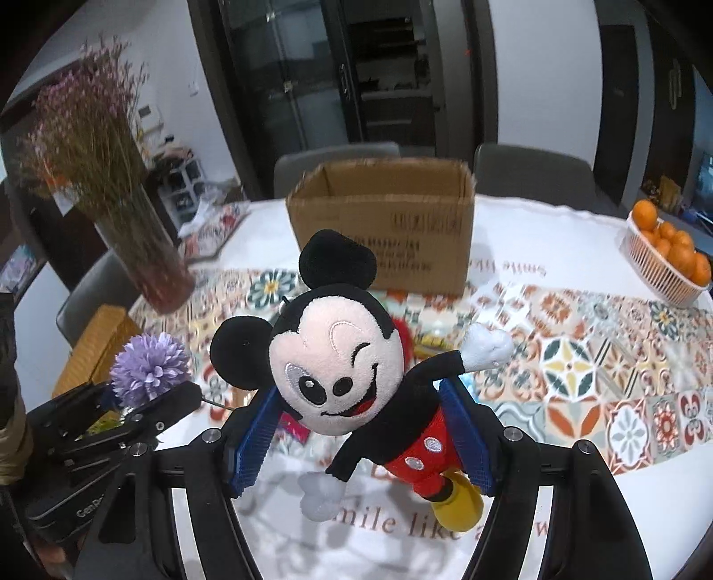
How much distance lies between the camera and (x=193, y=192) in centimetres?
150.4

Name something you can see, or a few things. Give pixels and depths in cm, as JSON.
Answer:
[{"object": "open cardboard box", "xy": [383, 223], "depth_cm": 31.6}, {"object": "Mickey Mouse plush", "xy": [352, 379], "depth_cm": 9.7}]

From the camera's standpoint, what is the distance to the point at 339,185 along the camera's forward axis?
43.8cm

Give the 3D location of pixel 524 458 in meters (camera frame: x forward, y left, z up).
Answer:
(0.060, -0.047, -0.043)

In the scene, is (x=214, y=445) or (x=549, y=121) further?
(x=549, y=121)

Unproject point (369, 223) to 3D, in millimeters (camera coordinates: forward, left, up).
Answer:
(320, -10, 101)

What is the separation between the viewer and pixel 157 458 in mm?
61

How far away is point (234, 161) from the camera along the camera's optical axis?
148.4cm

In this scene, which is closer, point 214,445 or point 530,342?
point 214,445

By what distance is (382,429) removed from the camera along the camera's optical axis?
106mm

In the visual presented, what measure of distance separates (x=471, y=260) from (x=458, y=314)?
0.398 ft

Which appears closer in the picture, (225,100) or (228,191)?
(225,100)

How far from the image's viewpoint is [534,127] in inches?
36.78

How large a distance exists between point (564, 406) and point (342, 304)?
0.305m

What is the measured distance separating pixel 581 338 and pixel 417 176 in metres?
0.347

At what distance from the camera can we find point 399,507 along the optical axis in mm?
214

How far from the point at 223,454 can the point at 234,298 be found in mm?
435

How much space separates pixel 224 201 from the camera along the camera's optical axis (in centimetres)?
153.4
